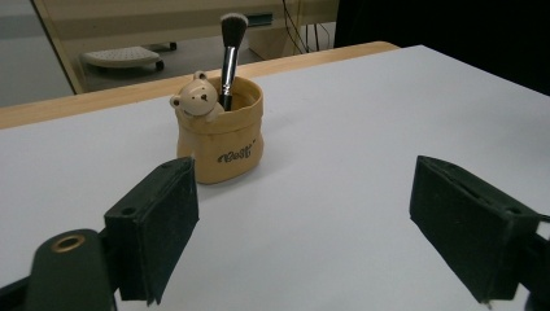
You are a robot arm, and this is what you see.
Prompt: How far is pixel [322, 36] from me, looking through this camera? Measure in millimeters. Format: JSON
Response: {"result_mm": 2031}

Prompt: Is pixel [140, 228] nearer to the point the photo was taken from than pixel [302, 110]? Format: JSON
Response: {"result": true}

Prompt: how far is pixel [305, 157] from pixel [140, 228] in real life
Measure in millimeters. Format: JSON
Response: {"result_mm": 255}

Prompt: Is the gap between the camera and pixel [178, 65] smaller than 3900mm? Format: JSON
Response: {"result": true}

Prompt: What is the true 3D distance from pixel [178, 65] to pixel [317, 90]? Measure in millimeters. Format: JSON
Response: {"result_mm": 1680}

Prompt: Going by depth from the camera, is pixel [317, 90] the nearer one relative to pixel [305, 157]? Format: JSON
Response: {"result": false}

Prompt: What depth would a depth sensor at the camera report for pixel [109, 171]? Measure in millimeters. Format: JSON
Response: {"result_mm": 276}

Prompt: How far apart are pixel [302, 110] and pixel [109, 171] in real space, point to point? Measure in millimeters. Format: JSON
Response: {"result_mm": 240}

